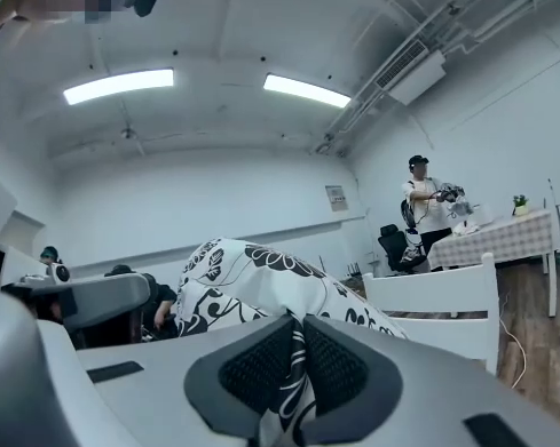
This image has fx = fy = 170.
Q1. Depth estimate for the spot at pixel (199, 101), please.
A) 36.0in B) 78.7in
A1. B

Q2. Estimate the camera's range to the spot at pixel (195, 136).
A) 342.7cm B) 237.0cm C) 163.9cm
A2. B

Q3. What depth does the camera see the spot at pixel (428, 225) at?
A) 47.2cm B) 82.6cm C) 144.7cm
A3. C

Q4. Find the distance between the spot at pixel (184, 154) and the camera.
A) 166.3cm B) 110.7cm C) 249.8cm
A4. C

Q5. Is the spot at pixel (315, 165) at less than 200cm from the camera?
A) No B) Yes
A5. A

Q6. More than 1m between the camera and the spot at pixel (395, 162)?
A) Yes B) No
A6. A

